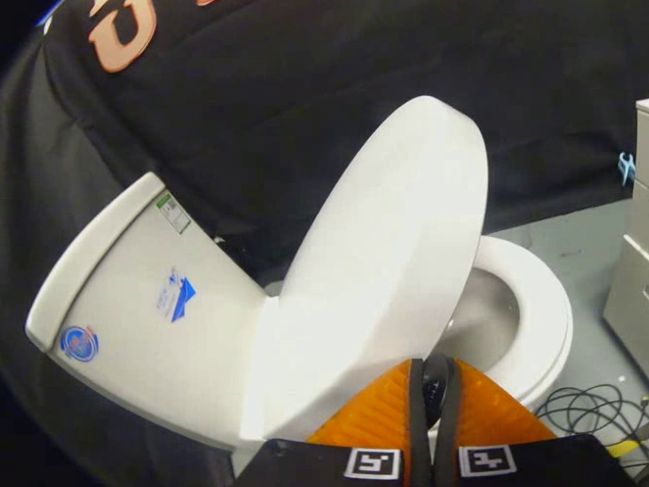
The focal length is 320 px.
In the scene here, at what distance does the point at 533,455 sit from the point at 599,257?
2.827 ft

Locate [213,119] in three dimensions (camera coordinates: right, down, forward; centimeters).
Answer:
(-36.8, -41.5, 87.9)

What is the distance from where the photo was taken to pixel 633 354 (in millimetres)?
372

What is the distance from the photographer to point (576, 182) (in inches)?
32.57

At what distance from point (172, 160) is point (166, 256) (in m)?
0.728

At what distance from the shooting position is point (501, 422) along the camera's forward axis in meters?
0.077

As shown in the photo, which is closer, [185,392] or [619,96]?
[185,392]

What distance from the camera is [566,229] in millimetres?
742

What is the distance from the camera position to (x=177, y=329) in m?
0.398

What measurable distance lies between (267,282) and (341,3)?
3.767ft

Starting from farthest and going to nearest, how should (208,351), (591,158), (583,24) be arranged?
1. (591,158)
2. (583,24)
3. (208,351)

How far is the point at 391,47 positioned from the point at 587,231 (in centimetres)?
82.4

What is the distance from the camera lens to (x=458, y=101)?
0.749 metres

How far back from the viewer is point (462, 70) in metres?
0.686

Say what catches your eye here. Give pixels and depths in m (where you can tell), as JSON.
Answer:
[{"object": "seat ring", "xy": [540, 301]}, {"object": "grey floor", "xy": [578, 247], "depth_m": 0.673}, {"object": "cistern", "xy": [147, 311]}]

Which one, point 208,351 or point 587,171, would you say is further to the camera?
point 587,171

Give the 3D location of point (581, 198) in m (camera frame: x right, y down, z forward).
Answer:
(0.854, -0.179, 0.819)

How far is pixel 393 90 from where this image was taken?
2.495ft
